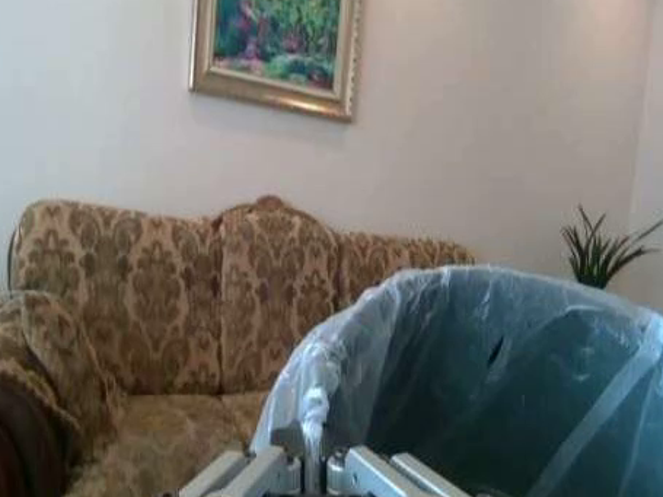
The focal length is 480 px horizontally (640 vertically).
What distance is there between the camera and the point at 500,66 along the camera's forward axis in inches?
113.80

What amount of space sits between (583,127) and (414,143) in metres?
1.288

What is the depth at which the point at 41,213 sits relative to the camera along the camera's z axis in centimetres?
160.7

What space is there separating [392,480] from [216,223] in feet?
6.249

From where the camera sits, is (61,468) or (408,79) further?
(408,79)

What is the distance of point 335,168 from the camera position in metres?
2.456

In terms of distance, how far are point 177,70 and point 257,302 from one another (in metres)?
0.858

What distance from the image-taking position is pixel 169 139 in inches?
81.49

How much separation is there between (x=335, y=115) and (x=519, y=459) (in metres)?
2.215

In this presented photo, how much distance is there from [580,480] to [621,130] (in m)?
3.608

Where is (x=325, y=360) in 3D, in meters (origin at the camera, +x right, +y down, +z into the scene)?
(-0.004, 0.042, 0.238)

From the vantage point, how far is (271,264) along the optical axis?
78.59 inches

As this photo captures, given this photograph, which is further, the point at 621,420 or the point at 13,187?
the point at 13,187

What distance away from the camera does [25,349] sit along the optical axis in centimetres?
119.9

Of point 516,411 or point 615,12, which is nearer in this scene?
point 516,411

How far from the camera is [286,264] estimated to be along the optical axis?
202.6cm

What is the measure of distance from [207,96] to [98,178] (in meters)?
0.557

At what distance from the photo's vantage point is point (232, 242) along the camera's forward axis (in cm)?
195.6

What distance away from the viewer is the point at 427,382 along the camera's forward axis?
0.303m

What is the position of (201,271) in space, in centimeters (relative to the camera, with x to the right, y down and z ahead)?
(-52.8, 6.8, 186.9)

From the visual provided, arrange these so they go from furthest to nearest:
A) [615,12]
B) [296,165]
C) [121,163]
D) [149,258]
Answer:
[615,12], [296,165], [121,163], [149,258]

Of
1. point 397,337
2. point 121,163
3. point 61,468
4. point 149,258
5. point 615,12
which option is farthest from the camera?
point 615,12

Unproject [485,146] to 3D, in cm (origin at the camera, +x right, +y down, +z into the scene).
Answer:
(88.3, -44.3, 287.0)
